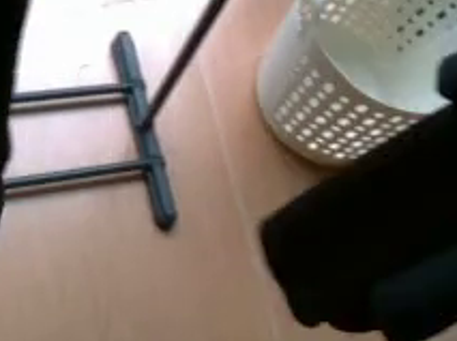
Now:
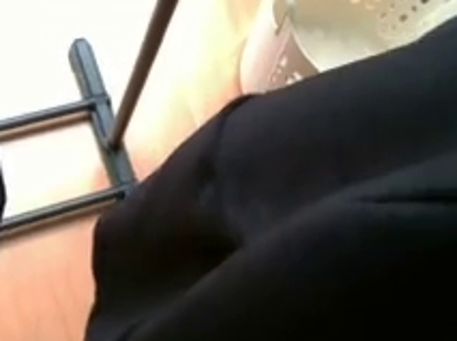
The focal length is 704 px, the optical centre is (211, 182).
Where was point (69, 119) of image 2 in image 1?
[106, 98]
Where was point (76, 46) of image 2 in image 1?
[119, 37]
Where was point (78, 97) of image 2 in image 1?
[116, 81]
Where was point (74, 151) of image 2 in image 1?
[107, 125]
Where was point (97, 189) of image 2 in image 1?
[126, 159]
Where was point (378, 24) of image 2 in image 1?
[376, 54]
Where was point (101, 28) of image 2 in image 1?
[139, 26]
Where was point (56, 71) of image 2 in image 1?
[99, 58]
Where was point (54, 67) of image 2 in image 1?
[98, 54]
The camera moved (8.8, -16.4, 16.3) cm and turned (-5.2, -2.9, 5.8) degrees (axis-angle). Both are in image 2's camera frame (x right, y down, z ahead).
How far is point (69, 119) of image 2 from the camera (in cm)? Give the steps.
In image 1: (106, 98)
Lens distortion: small
With the camera's turn undone = (106, 98) rotated by (5.2, 2.9, -5.8) degrees = (130, 43)
Parallax in y = 43 - 119 = -76 px
Pixels from centre = 43 - 182 = -139 px
Depth = (focal length * move down - pixels from centre * move ahead) / parallax = (704 * (-16.4) - (-139) * 16.3) / (-76) = (-11545.6 - (-2265.7)) / (-76) = -9279.9 / (-76) = 122.1 cm
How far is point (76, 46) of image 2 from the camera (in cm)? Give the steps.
In image 1: (119, 37)
Lens distortion: small
With the camera's turn undone = (119, 37) rotated by (5.2, 2.9, -5.8) degrees = (136, -21)
Parallax in y = -21 - 46 = -67 px
Pixels from centre = -21 - 182 = -203 px
Depth = (focal length * move down - pixels from centre * move ahead) / parallax = (704 * (-16.4) - (-203) * 16.3) / (-67) = (-11545.6 - (-3308.9)) / (-67) = -8236.7 / (-67) = 122.9 cm
